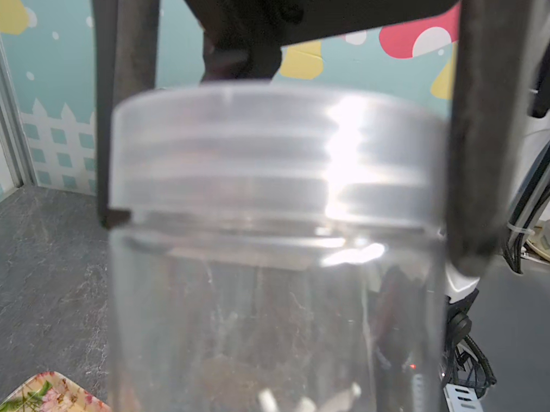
* **point (70, 171) distance from lens:** 79.5 cm
* **sensor-to-point (36, 142) distance:** 77.1 cm
* **camera range to point (514, 287):** 66.8 cm
* **dist point (14, 185) to point (84, 346):** 51.2 cm
* **far object point (14, 185) vs point (118, 63):** Point (14, 185)
